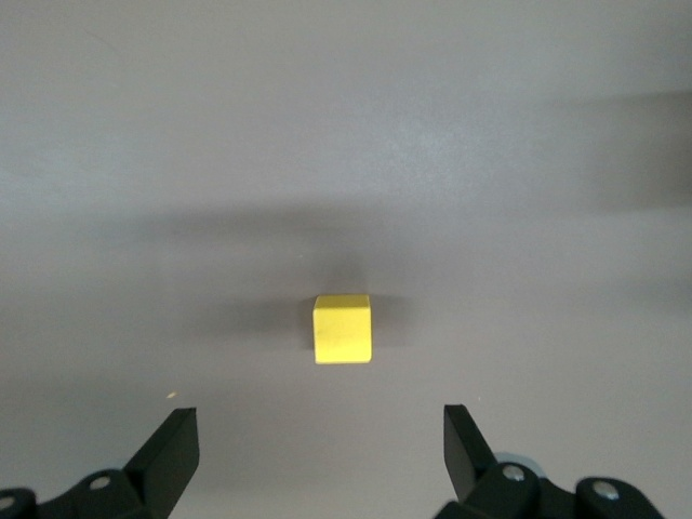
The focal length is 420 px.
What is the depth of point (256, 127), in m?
0.374
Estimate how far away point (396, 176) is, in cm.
37.9
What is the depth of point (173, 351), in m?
0.412
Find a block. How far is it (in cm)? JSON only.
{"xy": [341, 329], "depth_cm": 35.6}
